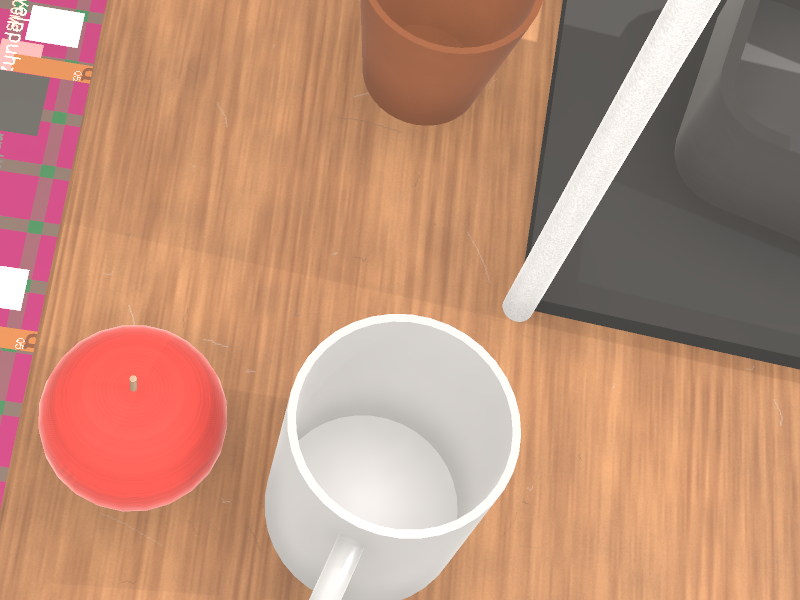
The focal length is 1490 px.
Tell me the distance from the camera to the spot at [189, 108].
That's 26.3 inches.
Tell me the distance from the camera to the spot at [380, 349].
That's 21.7 inches.
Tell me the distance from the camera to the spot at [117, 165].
That's 25.6 inches.
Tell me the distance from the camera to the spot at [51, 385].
That's 21.8 inches.
